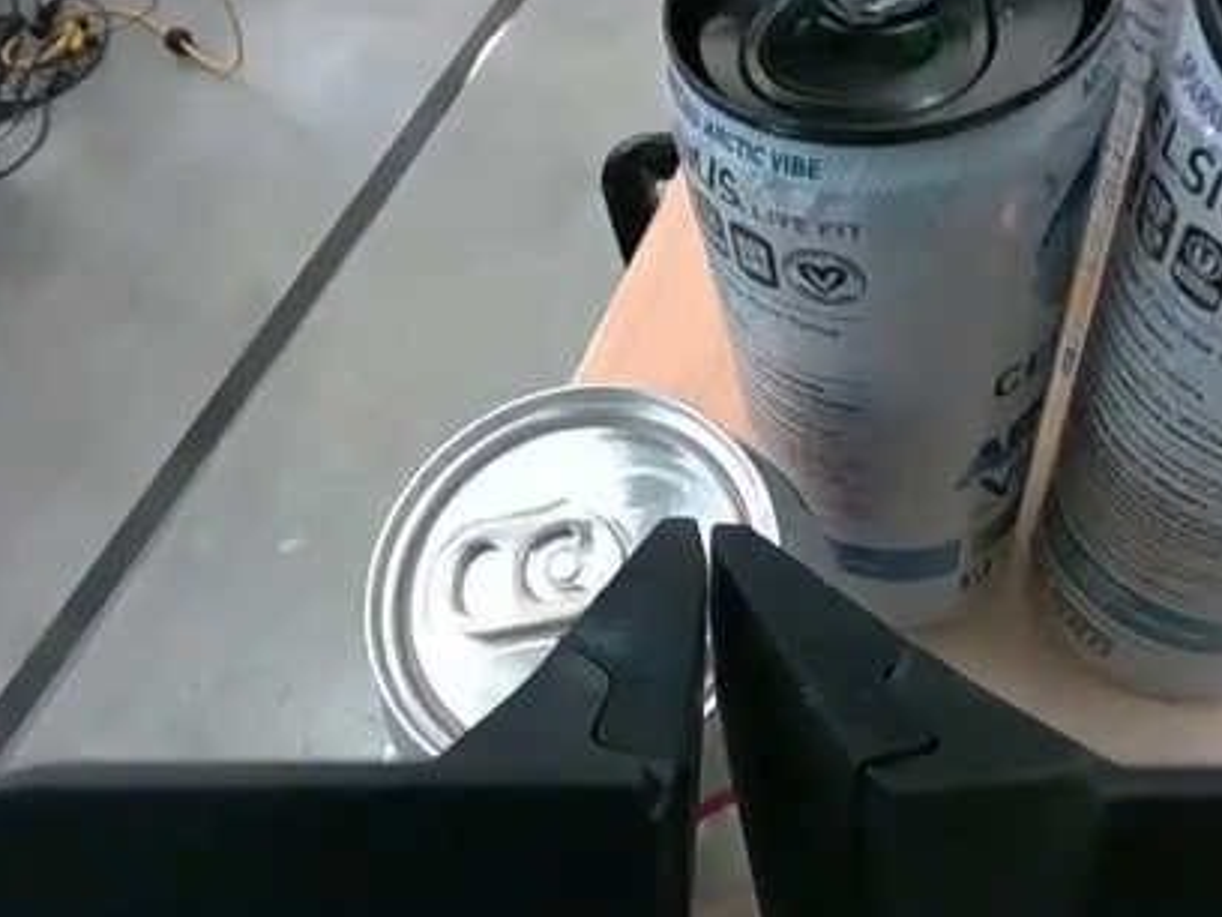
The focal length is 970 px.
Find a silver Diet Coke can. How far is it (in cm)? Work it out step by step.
Pixel: (534, 564)
Opposite edges: (365, 646), (704, 421)
Apparent size = √((704 − 365)² + (646 − 421)²) = 407 px
Real size ≈ 5.2 cm
Depth = focal length × real size / apparent size = 970 × 5.2 / 407 = 12.4 cm
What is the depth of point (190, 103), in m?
2.169
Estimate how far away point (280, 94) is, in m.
2.106
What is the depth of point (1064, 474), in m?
0.177
